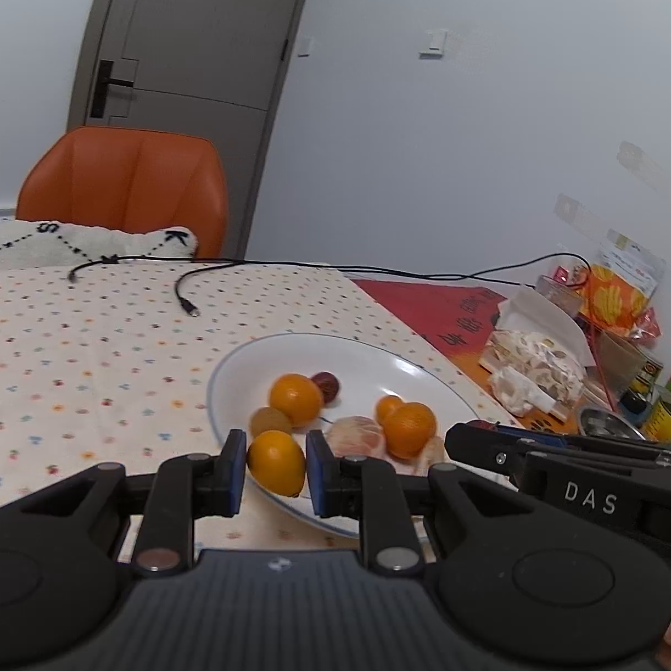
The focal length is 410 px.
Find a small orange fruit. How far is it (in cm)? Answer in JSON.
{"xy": [296, 396], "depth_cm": 27.8}
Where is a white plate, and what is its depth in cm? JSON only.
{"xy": [369, 373], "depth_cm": 35.0}
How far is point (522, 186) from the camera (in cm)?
78.9
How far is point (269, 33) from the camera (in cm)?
142.2
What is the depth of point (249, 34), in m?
1.39
